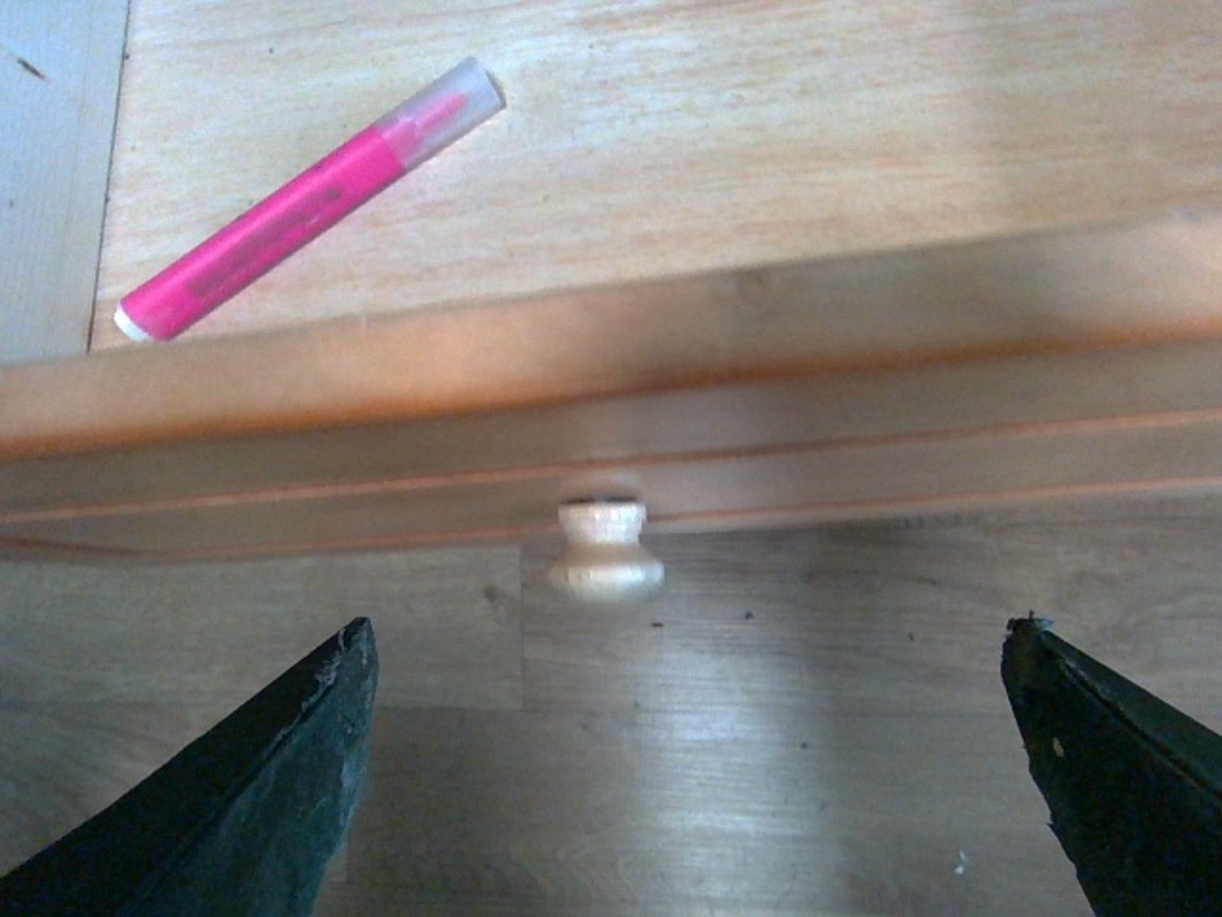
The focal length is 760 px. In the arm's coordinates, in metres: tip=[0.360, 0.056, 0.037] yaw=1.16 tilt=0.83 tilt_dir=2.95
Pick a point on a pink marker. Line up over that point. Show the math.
Pink marker: pixel (287, 201)
Going straight down, the gripper lands at: (765, 676)
Error right in the picture ≈ -0.121 m
Error up in the picture ≈ 0.127 m
Picture right, in the arm's axes = (cos(yaw), sin(yaw)) = (cos(1.16), sin(1.16)) = (0.399, 0.917)
Picture up, in the arm's axes = (-sin(yaw), cos(yaw)) = (-0.917, 0.399)
Move = error right * picture right + error up * picture up = -0.121 * (0.399, 0.917) + 0.127 * (-0.917, 0.399) = (-0.165, -0.060) m
New position = tip + move = (0.360, 0.056) + (-0.165, -0.060) = (0.195, -0.004) m
Length of the move = sqrt((-0.165)^2 + (-0.060)^2) = 0.176 m
Lined up before moving (within 0.02 m)? 0.176 >= 0.02, so no
